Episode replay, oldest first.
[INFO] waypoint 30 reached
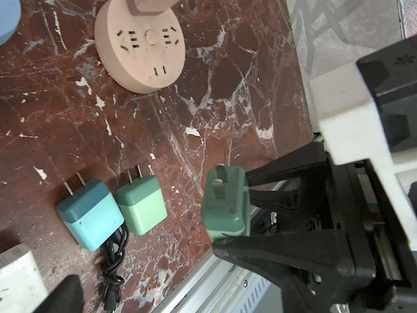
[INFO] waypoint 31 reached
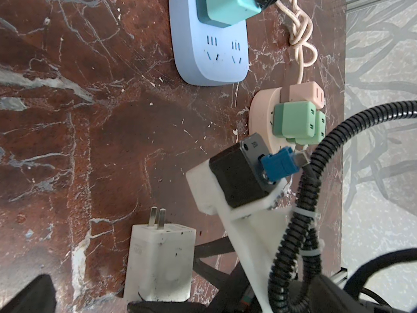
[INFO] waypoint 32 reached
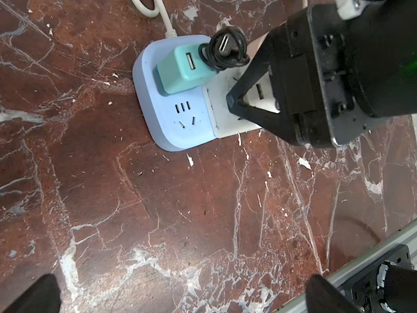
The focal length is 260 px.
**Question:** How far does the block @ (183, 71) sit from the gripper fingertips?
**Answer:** 147 millimeters

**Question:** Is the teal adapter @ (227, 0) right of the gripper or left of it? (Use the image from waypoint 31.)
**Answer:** right

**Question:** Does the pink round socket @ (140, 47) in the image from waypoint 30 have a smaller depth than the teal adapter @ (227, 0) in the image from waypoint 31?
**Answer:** no

